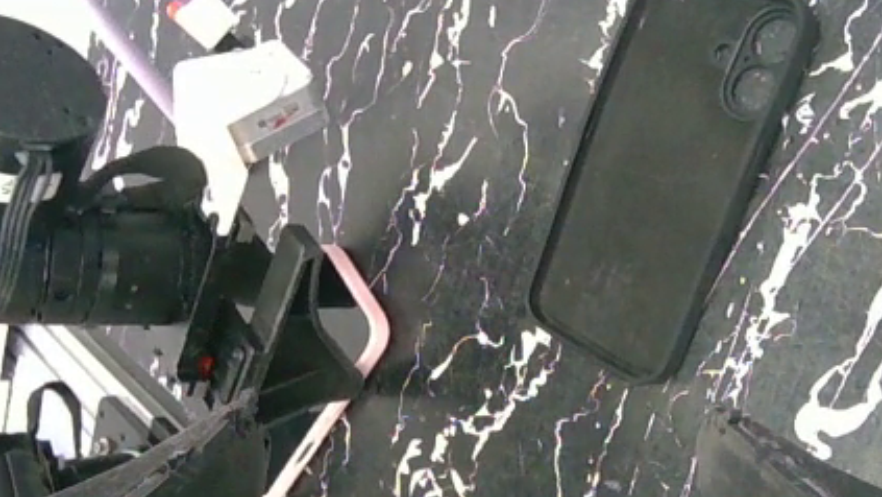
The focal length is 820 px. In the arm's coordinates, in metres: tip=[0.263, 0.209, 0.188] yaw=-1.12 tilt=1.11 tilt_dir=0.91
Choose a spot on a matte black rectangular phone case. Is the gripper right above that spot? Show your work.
Matte black rectangular phone case: pixel (709, 53)
Going straight down, the gripper lands at: (825, 395)
Gap right in the picture ≈ -0.037 m
Gap up in the picture ≈ 0.126 m
Picture right, in the arm's axes = (cos(yaw), sin(yaw)) = (cos(-1.12), sin(-1.12)) = (0.436, -0.900)
Picture up, in the arm's axes = (-sin(yaw), cos(yaw)) = (0.900, 0.436)
Move = gap right × picture right + gap up × picture up = -0.037 × (0.436, -0.900) + 0.126 × (0.900, 0.436) = (0.097, 0.088) m
New position = tip + move = (0.263, 0.209) + (0.097, 0.088) = (0.360, 0.297) m
Length of the move = √(0.097² + 0.088²) = 0.131 m
Lined up (within 0.02 m)? 0.131 ≥ 0.02, so no
